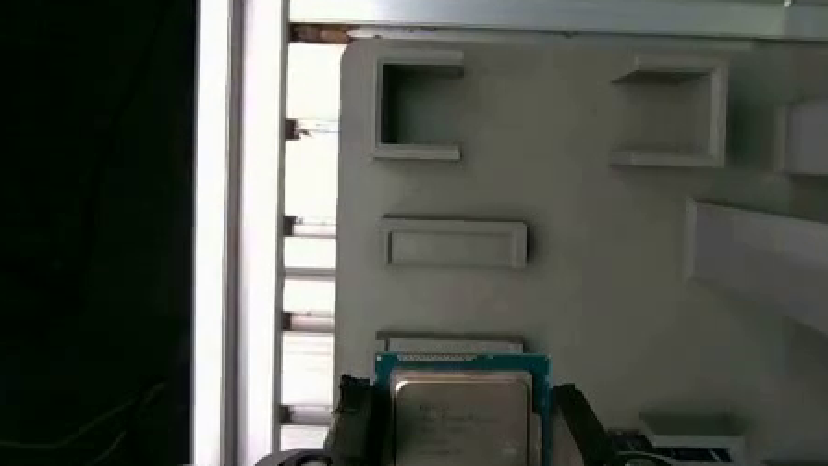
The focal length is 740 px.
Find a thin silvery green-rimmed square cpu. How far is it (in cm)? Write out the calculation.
Location: (464, 450)
Opposite edges: (389, 437), (543, 439)
Span in the image = √((543 − 389)² + (439 − 437)²) = 154 px
True span ≈ 3.0 cm
Distance from the camera = focal length × true span / span in the image = 740 × 3.0 / 154 = 14.4 cm
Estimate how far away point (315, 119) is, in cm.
30.3
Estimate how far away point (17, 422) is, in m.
1.156
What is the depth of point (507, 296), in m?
0.297
